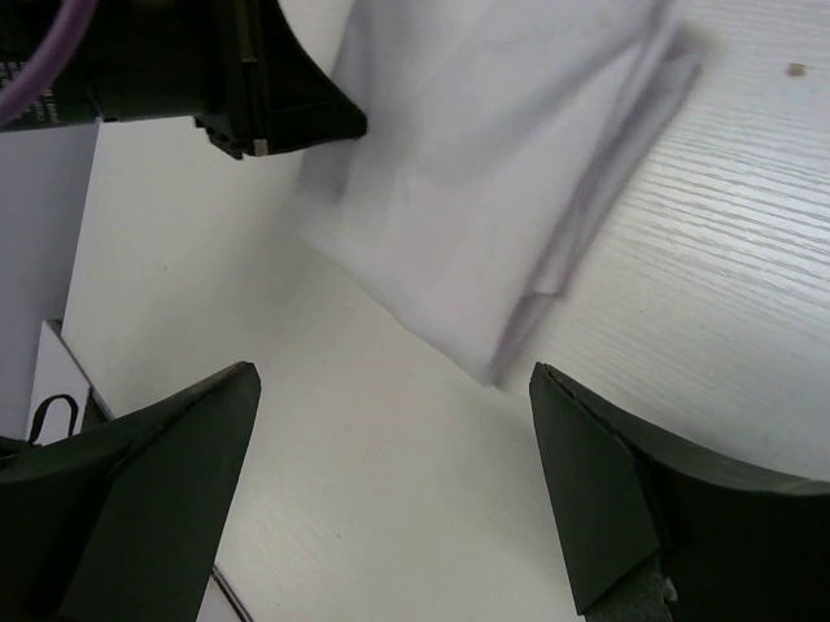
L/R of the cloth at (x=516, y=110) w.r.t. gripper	right
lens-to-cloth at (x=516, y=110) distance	27.9 cm
